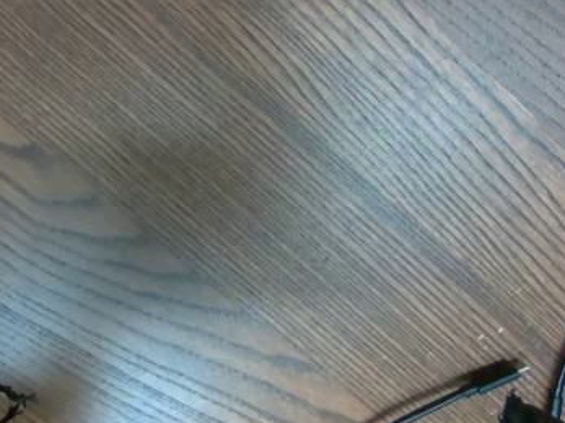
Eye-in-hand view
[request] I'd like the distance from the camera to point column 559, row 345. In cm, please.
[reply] 28.4cm.
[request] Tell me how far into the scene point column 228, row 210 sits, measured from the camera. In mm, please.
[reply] 263mm.
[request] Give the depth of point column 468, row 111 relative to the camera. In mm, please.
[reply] 259mm.
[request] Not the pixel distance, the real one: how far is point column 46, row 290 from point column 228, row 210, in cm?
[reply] 10.5cm.
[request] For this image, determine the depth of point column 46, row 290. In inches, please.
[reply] 10.5in.
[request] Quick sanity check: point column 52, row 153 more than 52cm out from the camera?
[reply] No.
